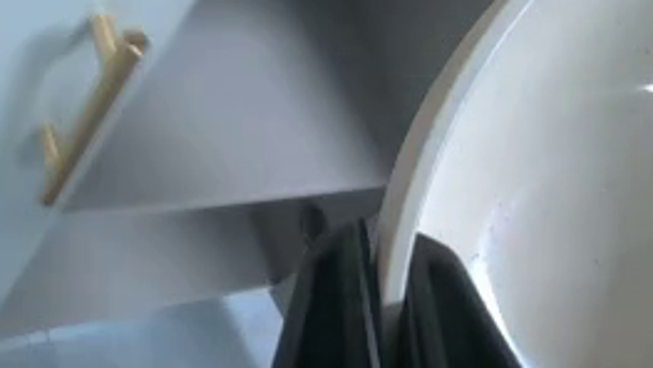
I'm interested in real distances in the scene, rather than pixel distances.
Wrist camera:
The vector from pixel (x=40, y=182) to pixel (x=157, y=326) has a length of 58.0 centimeters.
In this image, the depth of pixel (x=629, y=108) is roughly 15.8 centimeters.
Of pixel (x=194, y=249) and pixel (x=40, y=182), the lower depth value goes to pixel (x=40, y=182).
The camera sees pixel (x=599, y=135) at a depth of 15.8 centimeters.
In this image, the depth of pixel (x=413, y=58) is roughly 78.1 centimeters.
By my estimate, pixel (x=8, y=147) is 40.4 centimeters from the camera.
Measured from the camera, pixel (x=157, y=326) is 100.7 centimeters away.
distance from pixel (x=413, y=58) to pixel (x=194, y=249) is roughly 34.0 centimeters
